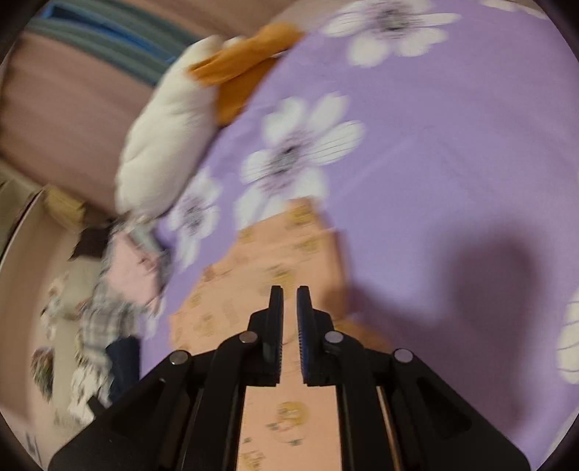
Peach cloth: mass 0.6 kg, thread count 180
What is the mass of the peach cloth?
The peach cloth has a mass of 0.6 kg.

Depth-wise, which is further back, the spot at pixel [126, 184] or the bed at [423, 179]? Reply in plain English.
Probably the spot at pixel [126, 184].

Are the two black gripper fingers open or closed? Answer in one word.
Open

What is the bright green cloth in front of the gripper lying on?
The cloth in front of the gripper is peach or light orange, not bright green, and it lies on a purple sheet.

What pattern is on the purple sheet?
The purple sheet has large white flowers printed on it.

